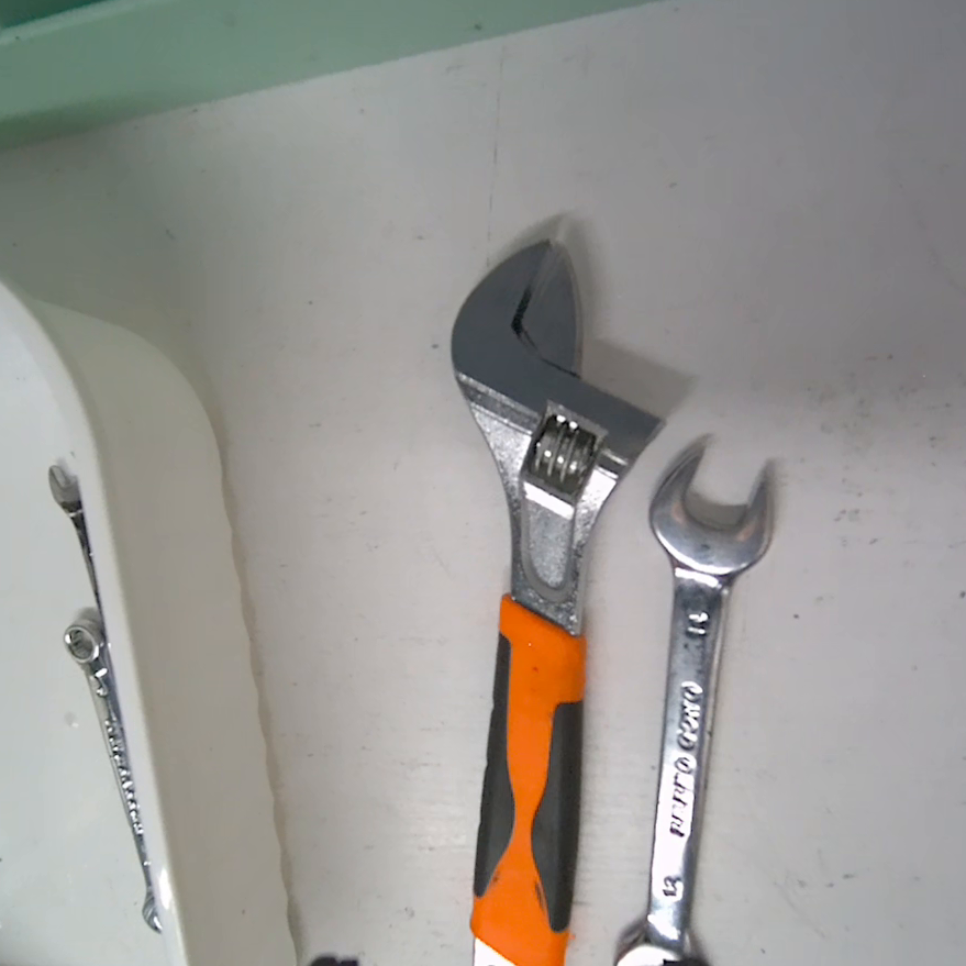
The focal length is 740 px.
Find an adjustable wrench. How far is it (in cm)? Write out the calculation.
Location: (564, 432)
Endpoints: (549, 242), (571, 909)
Apparent size = sqrt((571 - 549)^2 + (909 - 242)^2) = 667 px
Physical size ≈ 16.1 cm
Distance from the camera = focal length * physical size / apparent size = 740 * 16.1 / 667 = 17.9 cm
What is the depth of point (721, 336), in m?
0.179
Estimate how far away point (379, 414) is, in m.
0.200
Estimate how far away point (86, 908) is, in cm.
25.0
